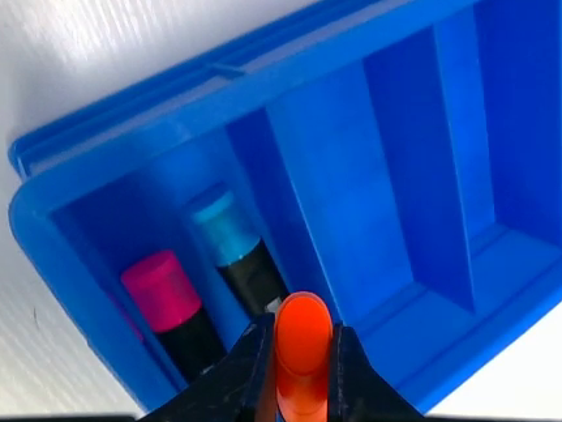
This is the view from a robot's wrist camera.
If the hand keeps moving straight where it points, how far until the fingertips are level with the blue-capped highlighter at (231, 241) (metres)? 0.087
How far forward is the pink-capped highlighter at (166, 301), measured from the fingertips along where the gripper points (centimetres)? 5.8
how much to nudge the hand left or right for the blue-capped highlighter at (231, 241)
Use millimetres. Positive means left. +41
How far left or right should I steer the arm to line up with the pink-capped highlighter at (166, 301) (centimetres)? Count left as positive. +6.8
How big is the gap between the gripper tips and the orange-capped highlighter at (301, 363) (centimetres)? 2.2
